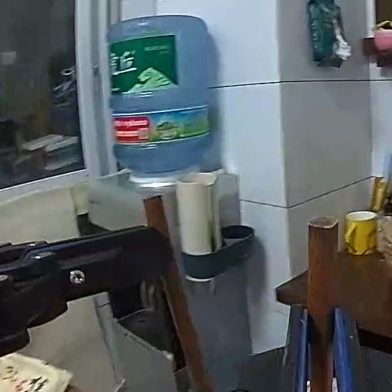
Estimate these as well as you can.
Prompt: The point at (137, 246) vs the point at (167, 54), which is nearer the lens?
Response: the point at (137, 246)

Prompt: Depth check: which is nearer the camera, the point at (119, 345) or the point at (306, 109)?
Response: the point at (306, 109)

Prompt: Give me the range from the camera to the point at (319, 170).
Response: 108.6 cm

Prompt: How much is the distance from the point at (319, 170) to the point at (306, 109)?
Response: 16.4 cm

